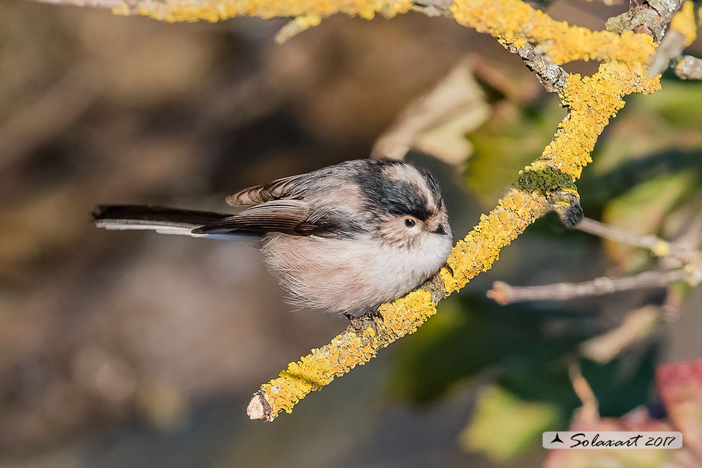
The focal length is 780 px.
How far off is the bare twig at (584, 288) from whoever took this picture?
About 26.8 centimeters.
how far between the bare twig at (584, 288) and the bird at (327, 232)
About 9.2 centimeters.
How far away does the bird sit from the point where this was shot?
About 27.8 centimeters.
